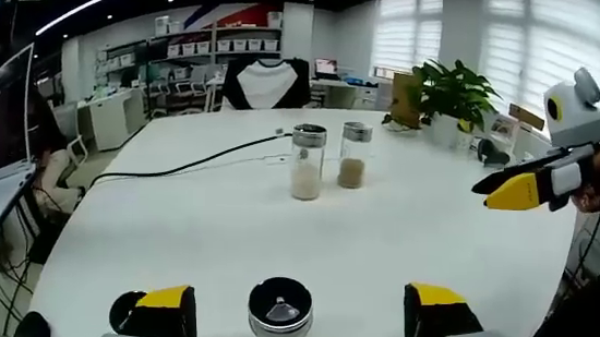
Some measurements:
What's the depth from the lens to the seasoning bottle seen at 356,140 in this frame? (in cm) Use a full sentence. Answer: The estimated depth of the seasoning bottle seen at 356,140 from the camera is 40.0 centimetres.
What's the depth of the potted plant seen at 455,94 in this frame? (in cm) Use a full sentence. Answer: The estimated depth of the potted plant seen at 455,94 from the camera is 68.3 centimetres.
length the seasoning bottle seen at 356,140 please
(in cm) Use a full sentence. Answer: The maximum extent of the seasoning bottle seen at 356,140 is roughly 12.9 centimetres.
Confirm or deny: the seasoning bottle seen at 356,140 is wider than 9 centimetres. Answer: No
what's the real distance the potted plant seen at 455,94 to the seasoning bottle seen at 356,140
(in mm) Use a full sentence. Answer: The seasoning bottle seen at 356,140 lies at a distance from the potted plant seen at 455,94 of about 628 millimetres.
